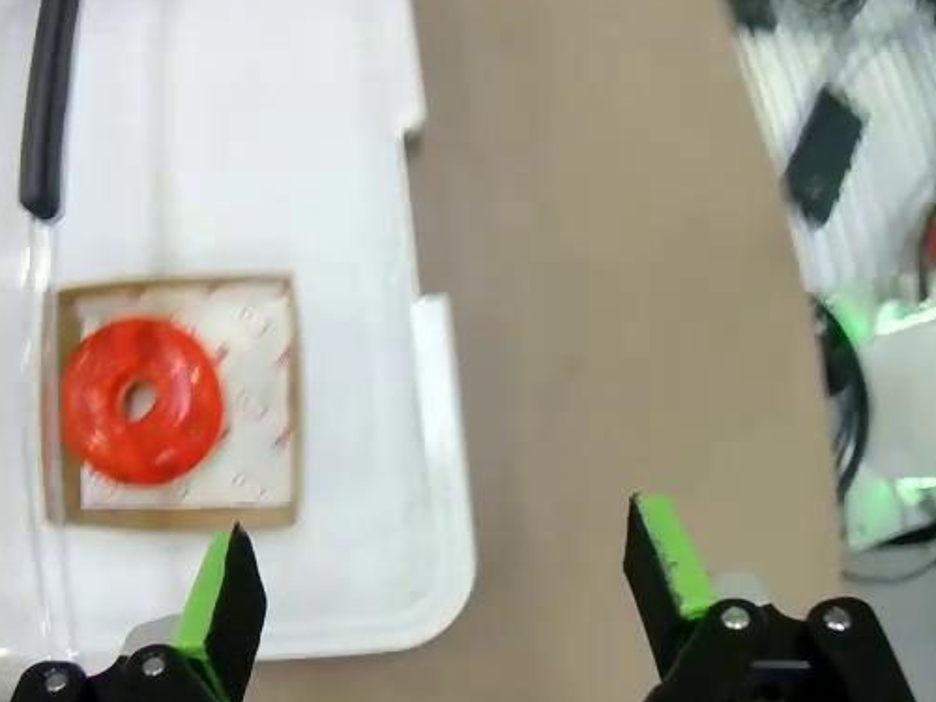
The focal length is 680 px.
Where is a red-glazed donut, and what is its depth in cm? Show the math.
Pixel: (158, 448)
Endpoints: (143, 319), (143, 485)
Size in the image = 485 - 319 = 166 px
Physical size: about 8.8 cm
Depth = focal length * physical size / size in the image = 680 * 8.8 / 166 = 36.0 cm
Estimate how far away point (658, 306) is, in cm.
38.2
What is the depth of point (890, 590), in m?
0.476
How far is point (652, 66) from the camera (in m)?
0.408
